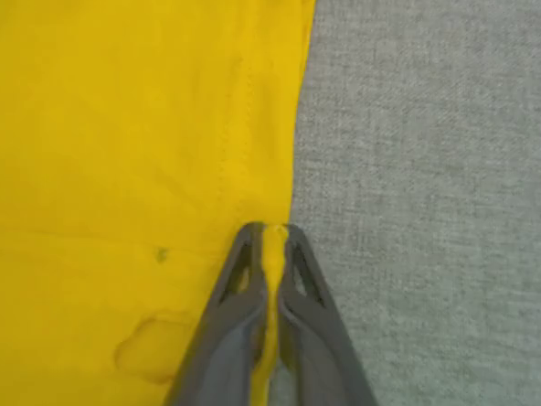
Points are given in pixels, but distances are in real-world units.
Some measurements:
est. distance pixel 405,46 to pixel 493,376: 81 millimeters
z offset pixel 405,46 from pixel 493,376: 24 millimeters
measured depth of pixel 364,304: 99 millimeters
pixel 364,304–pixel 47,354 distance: 68 millimeters
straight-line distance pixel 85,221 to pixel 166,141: 26 millimeters
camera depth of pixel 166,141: 107 millimeters
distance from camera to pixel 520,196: 107 millimeters
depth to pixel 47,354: 93 millimeters
